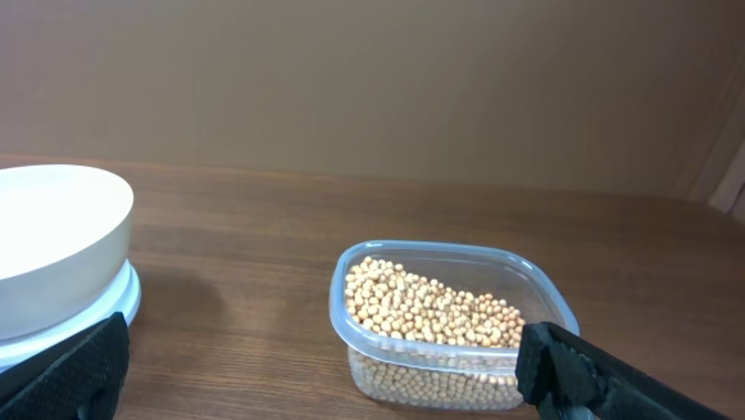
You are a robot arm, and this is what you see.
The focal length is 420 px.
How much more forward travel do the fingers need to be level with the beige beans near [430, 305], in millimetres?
around 173 millimeters
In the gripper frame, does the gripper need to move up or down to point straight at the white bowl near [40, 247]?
down
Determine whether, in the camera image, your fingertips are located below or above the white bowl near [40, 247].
below
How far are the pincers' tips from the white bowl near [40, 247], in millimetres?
around 371 millimeters
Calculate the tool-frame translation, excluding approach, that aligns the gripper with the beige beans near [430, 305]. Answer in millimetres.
right by 73 millimeters / down by 135 millimeters
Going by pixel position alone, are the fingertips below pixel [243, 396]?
no
